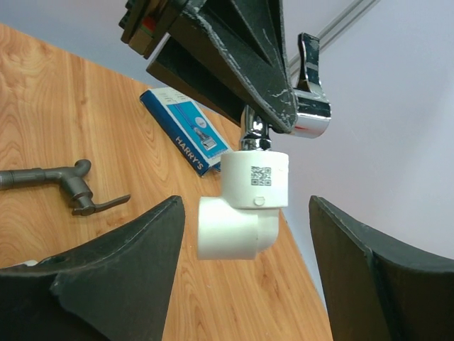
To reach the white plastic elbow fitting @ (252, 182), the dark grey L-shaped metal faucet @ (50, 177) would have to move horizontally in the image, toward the right.
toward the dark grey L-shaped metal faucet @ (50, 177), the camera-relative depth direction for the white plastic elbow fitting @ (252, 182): farther
